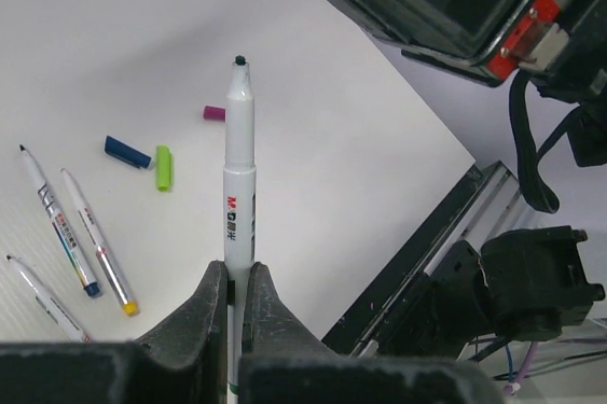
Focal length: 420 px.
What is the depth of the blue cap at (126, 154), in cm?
34.3
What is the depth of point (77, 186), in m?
0.34
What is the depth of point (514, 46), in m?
0.10
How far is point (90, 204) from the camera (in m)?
0.34
